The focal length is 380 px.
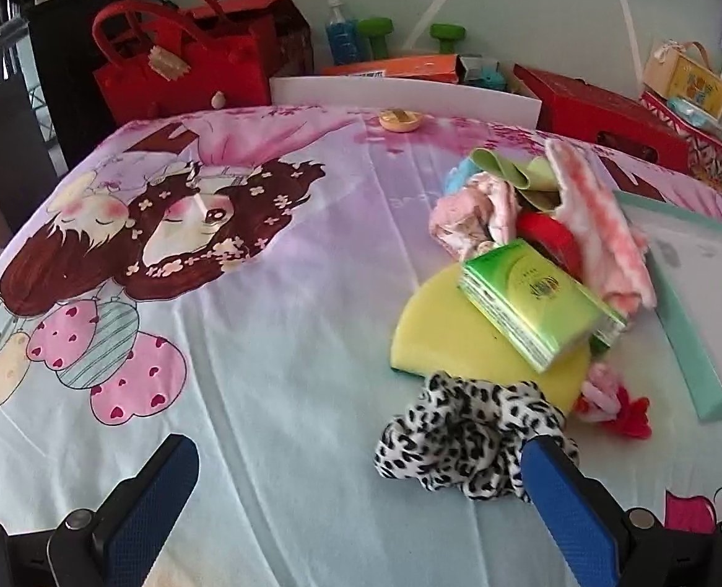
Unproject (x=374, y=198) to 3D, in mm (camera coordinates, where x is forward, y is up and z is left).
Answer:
(314, 80, -11)

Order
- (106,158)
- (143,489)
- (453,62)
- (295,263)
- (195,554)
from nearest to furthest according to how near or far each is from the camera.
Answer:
1. (143,489)
2. (195,554)
3. (295,263)
4. (106,158)
5. (453,62)

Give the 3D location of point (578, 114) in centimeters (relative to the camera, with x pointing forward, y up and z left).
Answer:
(52.2, 31.4, -36.7)

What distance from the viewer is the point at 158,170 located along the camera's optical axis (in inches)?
13.73

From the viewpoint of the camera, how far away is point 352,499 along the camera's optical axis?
151 mm

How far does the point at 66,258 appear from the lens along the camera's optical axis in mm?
257

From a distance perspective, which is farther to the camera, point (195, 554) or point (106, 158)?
point (106, 158)

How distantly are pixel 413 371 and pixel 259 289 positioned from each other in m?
0.113

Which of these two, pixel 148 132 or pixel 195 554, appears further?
pixel 148 132

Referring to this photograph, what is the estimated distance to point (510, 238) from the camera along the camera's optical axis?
0.718 feet

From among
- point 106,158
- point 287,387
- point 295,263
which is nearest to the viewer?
point 287,387

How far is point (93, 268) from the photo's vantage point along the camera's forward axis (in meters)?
0.253

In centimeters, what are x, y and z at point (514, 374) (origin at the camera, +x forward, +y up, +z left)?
(16.3, -3.6, -7.1)

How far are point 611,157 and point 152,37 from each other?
0.695 meters

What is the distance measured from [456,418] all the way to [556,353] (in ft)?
0.178

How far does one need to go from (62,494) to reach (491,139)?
1.733 ft

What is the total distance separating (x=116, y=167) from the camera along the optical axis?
34.3cm

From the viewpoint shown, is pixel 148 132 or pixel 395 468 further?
pixel 148 132

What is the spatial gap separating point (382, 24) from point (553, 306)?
0.711 metres

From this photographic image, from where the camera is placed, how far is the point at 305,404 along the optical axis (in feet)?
0.605

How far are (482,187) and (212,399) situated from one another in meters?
0.213

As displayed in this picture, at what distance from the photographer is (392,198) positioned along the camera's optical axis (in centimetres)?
31.5

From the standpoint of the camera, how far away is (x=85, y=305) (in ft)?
0.745
